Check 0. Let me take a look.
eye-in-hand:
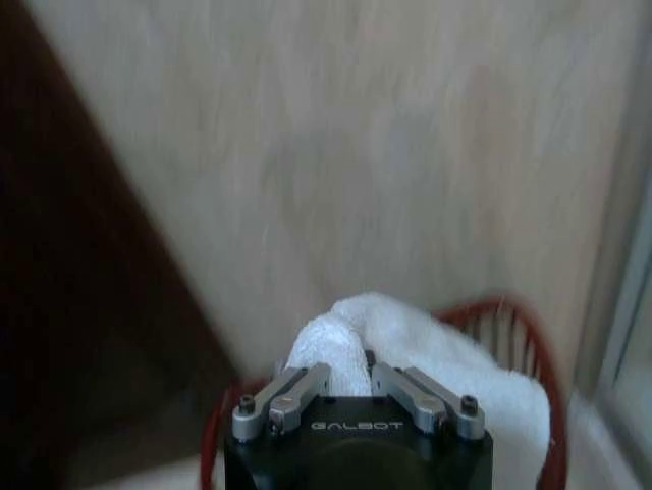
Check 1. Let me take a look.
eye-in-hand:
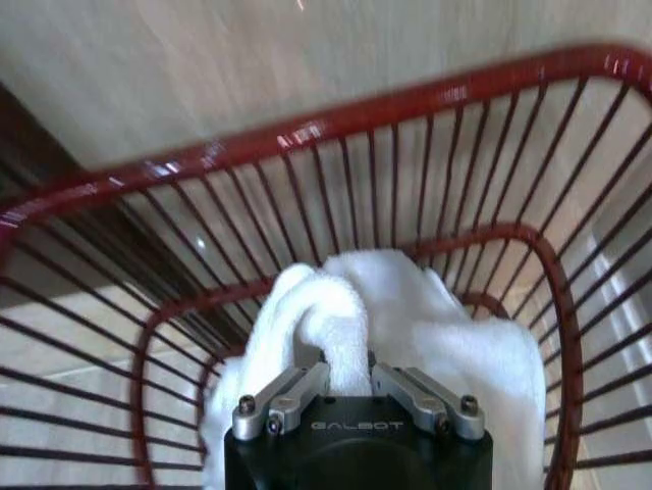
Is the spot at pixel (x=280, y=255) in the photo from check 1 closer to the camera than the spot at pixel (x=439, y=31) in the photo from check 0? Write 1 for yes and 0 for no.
0

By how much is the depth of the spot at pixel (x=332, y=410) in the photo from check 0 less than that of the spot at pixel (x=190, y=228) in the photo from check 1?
7.0 in

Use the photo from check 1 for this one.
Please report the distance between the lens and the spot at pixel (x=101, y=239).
approx. 11.4 in

